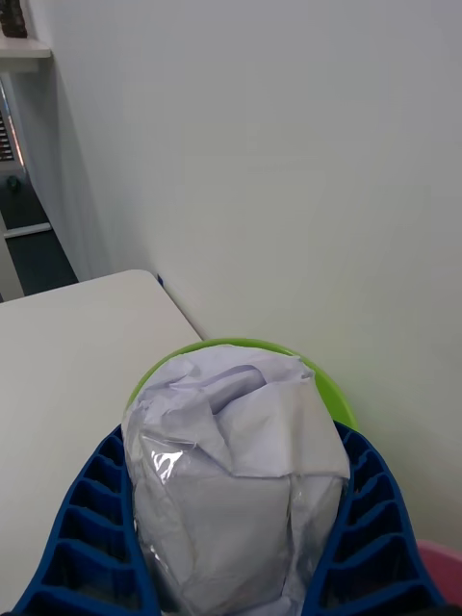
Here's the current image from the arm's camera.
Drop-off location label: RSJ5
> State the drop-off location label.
RSJ5
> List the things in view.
crumpled white and clear wrapping, blue gripper fingers, green round rim, white surface, pale wall, pink object at the edge, shelf
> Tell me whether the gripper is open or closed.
partly open, around an object
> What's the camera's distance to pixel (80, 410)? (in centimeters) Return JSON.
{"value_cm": 51.2}
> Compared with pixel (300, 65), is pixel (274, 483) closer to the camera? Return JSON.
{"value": true}
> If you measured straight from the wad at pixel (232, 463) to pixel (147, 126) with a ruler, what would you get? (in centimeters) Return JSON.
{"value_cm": 62.7}
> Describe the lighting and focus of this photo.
evenly lit, slightly soft focus
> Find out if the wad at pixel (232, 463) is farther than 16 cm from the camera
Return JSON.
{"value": false}
